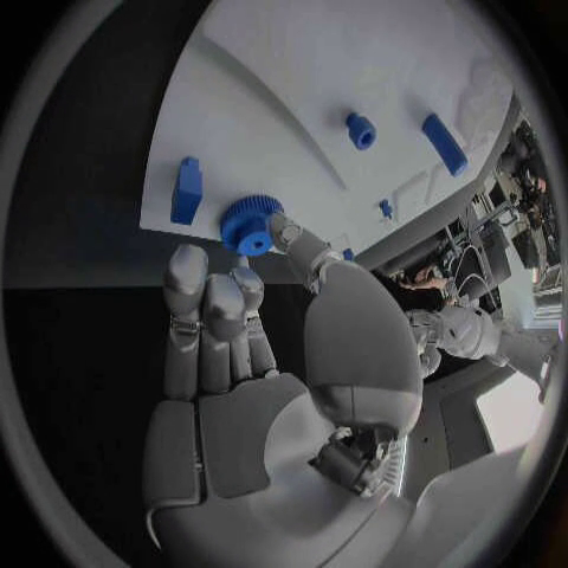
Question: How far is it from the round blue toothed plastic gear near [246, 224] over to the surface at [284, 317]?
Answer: ~72.1 centimetres

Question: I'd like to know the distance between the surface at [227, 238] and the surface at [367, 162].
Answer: ~12.7 centimetres

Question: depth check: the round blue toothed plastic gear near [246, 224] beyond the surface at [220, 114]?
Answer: yes

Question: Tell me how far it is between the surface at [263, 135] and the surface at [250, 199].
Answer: ~4.4 centimetres

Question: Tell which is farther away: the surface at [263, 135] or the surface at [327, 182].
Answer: the surface at [327, 182]

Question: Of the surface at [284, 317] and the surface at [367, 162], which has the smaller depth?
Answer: the surface at [367, 162]

